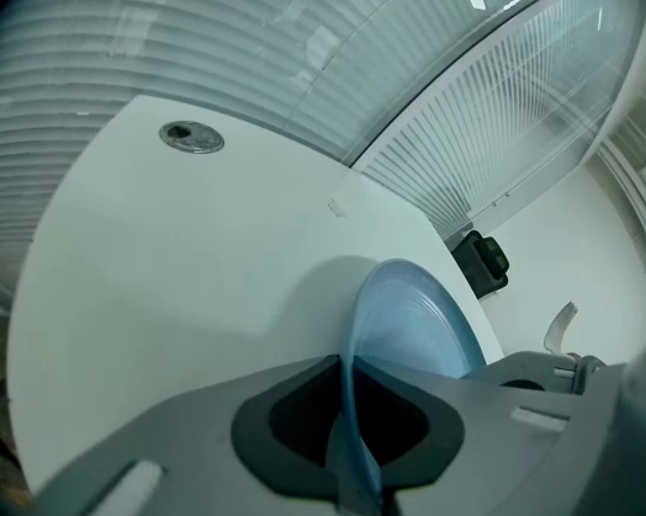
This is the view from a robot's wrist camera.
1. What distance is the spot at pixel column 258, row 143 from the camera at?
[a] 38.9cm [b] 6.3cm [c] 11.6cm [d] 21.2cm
d
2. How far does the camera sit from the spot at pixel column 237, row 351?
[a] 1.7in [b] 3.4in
b
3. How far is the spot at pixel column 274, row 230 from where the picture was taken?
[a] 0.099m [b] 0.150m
b
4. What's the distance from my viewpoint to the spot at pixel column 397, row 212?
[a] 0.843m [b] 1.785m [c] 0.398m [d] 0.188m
c
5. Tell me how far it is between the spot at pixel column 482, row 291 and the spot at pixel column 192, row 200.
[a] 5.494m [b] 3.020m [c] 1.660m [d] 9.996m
c
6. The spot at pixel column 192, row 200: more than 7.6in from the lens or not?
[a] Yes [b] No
b
